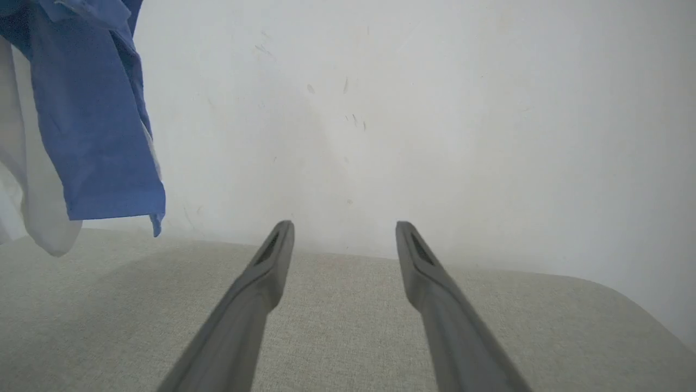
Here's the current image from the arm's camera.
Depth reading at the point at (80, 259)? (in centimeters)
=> The z-distance from the camera to the point at (80, 259) is 40.3 centimeters.
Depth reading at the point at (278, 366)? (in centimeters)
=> The camera depth at the point at (278, 366) is 23.7 centimeters.
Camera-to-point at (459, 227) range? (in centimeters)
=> The camera is separated from the point at (459, 227) by 53.6 centimeters.
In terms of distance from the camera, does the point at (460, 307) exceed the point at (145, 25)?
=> nope
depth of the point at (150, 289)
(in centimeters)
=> The camera's distance to the point at (150, 289) comes out to 33.1 centimeters.
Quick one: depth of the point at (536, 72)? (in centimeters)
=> The z-distance from the camera to the point at (536, 72) is 42.0 centimeters.
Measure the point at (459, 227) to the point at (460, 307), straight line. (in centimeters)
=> Measured in 3D, the distance from the point at (459, 227) to the point at (460, 307) is 50.8 centimeters.
